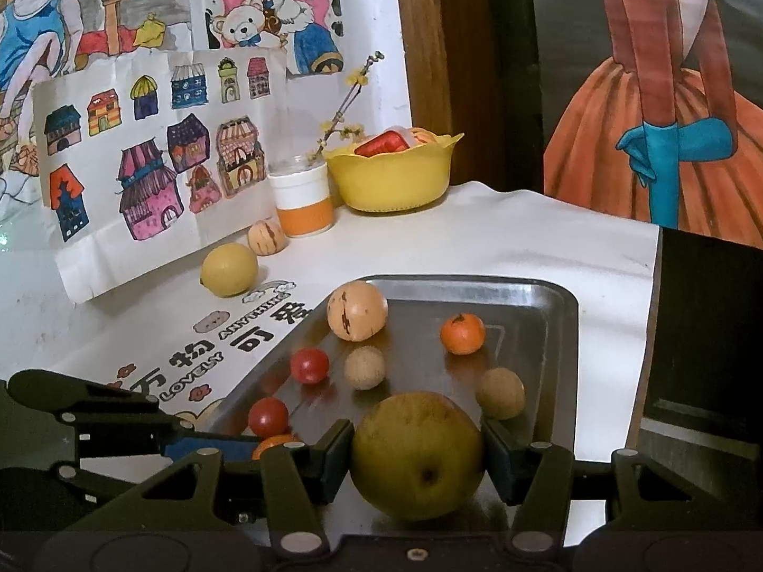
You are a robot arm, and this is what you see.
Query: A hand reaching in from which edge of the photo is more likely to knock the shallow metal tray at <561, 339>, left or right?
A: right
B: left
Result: A: right
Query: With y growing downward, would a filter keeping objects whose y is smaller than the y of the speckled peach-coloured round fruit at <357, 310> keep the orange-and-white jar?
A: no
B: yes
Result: B: yes
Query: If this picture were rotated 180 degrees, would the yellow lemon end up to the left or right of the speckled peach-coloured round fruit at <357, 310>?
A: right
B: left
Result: A: right
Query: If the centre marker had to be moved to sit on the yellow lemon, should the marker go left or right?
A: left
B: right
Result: A: left
